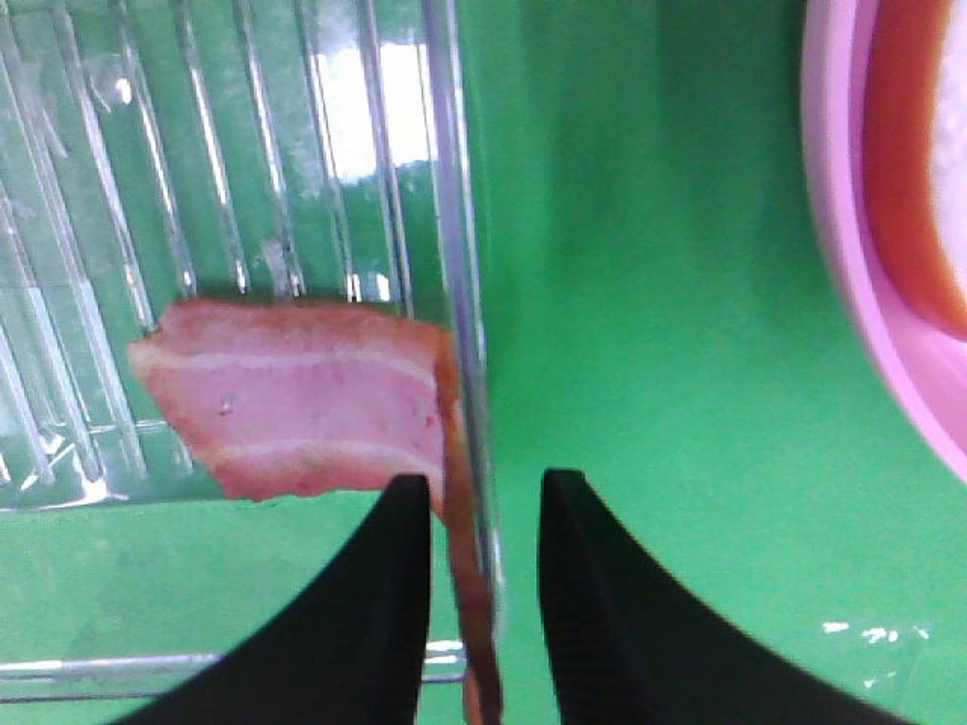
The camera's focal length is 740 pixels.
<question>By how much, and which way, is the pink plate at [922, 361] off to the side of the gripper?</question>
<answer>Probably 8.4 centimeters to the right.</answer>
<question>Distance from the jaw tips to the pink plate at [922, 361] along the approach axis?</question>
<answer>About 2.9 centimeters.</answer>
